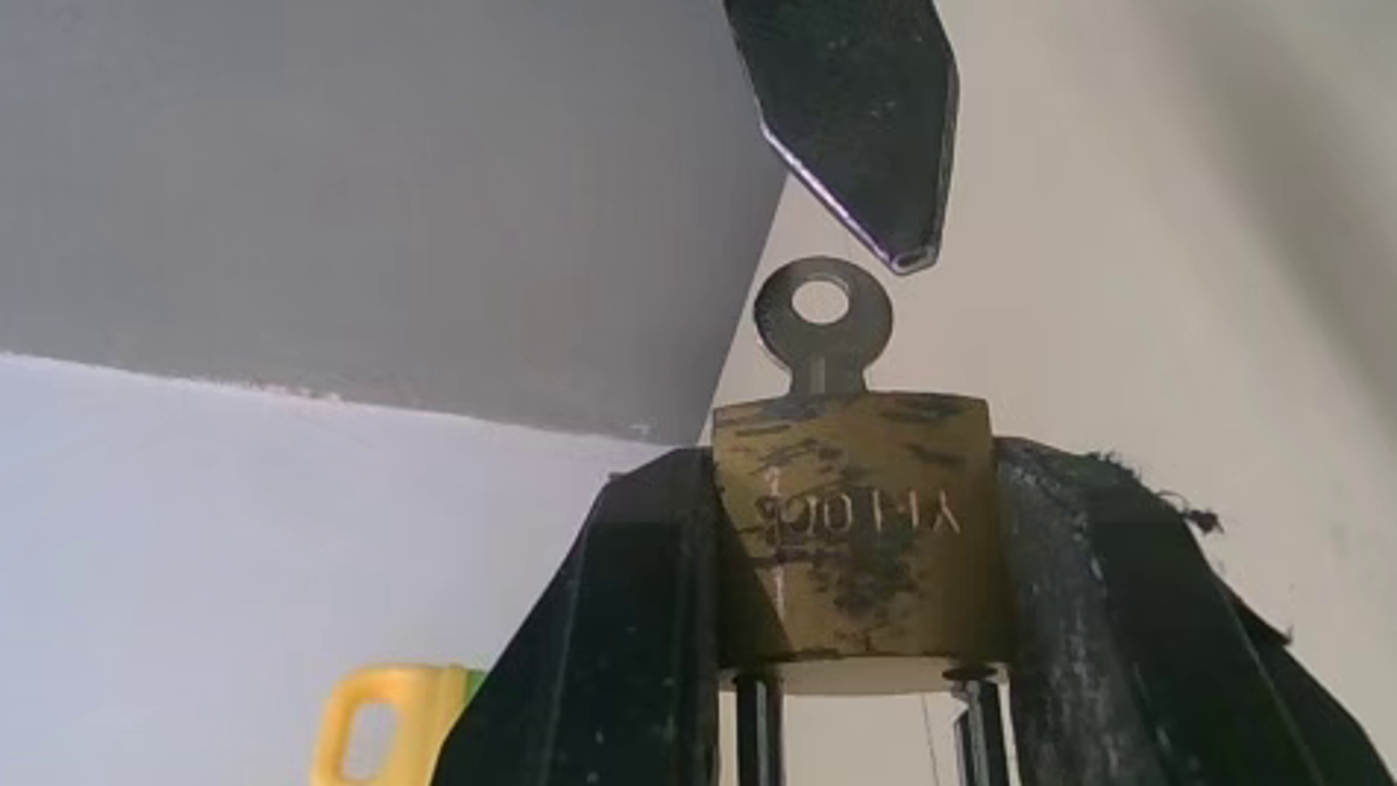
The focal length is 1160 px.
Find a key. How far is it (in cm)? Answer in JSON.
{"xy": [823, 332], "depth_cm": 10.9}
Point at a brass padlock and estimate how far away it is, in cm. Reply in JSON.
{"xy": [852, 523], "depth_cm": 9.1}
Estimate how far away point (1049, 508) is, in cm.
8.2
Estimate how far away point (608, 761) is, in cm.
6.3
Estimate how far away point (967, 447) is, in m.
0.096
